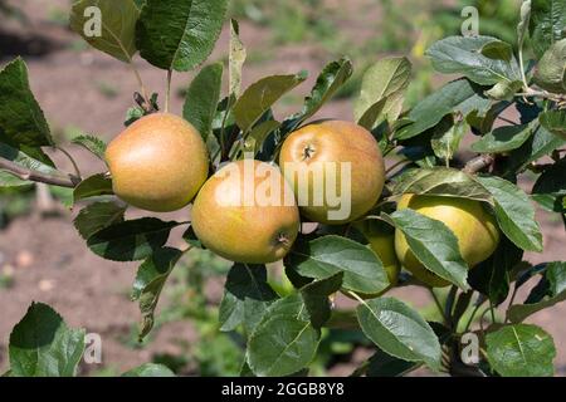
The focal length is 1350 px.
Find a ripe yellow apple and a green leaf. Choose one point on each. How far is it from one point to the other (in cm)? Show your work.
Ripe yellow apple: pixel (247, 212), depth ~ 87.1 cm
Green leaf: pixel (338, 261), depth ~ 90.4 cm
Gap in the image plane ~ 6.9 cm
Depth gap = 90.4 - 87.1 = 3.3 cm
Total distance = sqrt(gap in the image plane**2 + depth gap**2) = sqrt(6.9**2 + 3.3**2) = 7.6 cm
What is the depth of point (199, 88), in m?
0.92
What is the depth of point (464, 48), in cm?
98.9
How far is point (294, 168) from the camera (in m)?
0.89
